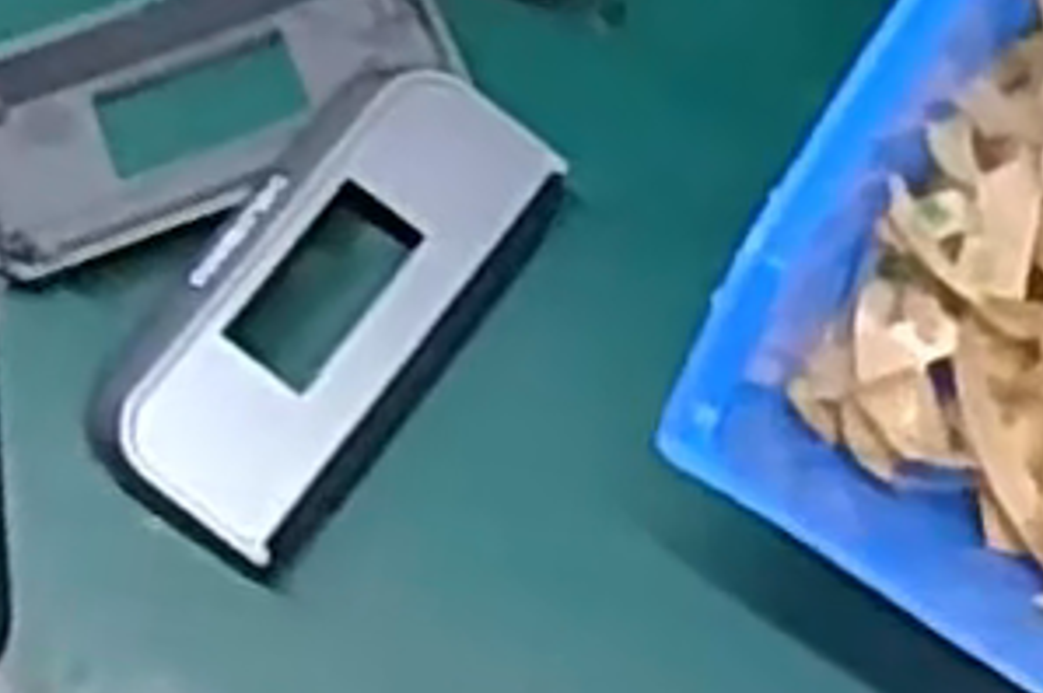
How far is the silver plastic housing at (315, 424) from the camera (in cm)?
34.5
